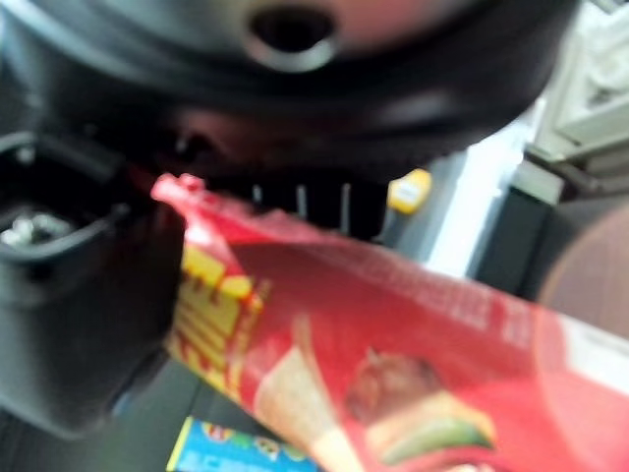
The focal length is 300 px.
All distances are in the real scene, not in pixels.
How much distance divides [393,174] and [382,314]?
0.112ft

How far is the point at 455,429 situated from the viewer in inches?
2.47

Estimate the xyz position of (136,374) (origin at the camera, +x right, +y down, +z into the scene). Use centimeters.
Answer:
(-4.8, 3.4, 8.0)

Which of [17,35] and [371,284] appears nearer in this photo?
[17,35]

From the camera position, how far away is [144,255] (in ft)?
0.218

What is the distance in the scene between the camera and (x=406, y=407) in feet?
0.217

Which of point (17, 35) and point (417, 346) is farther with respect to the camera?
point (417, 346)

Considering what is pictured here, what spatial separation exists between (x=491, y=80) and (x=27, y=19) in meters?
0.072

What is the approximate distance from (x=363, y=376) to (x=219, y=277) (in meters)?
0.045

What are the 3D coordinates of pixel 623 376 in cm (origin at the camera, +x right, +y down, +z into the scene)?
(6.6, 2.8, 6.2)

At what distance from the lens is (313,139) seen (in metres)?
0.054

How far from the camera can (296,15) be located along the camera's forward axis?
0.137ft

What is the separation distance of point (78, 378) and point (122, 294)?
0.021 meters

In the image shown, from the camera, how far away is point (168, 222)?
69 millimetres

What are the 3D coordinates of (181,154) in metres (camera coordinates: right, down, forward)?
(-0.027, -0.018, 0.060)

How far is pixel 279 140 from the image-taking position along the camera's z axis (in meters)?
0.055

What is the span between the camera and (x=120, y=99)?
4.9 cm

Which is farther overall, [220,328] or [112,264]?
[220,328]

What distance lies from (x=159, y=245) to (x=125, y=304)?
0.050 feet

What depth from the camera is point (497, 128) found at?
5.7 centimetres

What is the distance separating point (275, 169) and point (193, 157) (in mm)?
17
